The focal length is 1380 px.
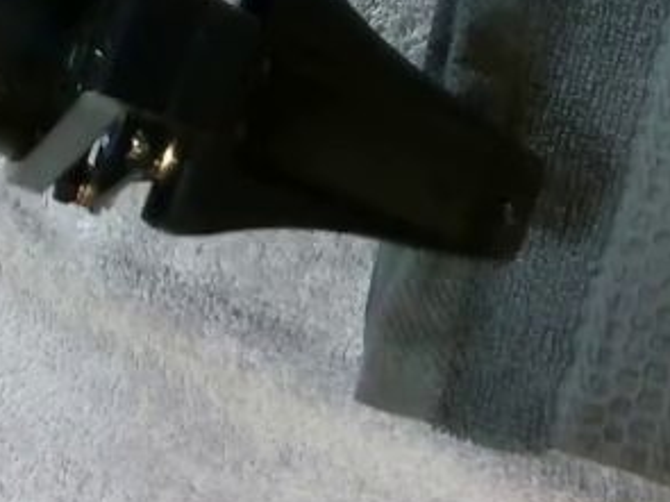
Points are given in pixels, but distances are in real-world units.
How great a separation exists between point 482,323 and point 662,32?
0.251ft

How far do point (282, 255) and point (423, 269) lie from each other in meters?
0.051

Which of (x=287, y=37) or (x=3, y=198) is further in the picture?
(x=3, y=198)

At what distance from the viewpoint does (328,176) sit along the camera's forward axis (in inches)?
10.15

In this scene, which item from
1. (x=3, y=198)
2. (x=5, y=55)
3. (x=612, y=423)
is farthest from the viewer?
(x=3, y=198)

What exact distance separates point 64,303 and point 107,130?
15.3cm

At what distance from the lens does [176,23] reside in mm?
212

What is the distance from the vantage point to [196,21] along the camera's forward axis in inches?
8.42

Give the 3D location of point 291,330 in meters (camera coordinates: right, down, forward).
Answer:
(-0.011, 0.020, 0.345)

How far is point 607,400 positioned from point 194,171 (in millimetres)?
113

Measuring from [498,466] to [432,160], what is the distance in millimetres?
87

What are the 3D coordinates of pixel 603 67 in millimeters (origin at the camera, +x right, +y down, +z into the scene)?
(60, -41, 309)

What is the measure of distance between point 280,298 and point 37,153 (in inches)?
4.77

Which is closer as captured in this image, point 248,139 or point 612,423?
point 248,139

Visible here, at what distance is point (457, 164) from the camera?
0.879ft

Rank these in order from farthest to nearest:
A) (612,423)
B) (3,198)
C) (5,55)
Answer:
(3,198) > (612,423) > (5,55)

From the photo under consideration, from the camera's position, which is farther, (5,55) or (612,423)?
(612,423)

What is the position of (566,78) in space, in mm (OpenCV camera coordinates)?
(52, -39, 309)

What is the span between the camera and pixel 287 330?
13.59 inches

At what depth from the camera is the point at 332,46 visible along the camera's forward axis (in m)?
0.249

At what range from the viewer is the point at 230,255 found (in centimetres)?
35.5

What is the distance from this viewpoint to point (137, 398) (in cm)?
36.2

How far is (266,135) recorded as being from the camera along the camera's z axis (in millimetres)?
249
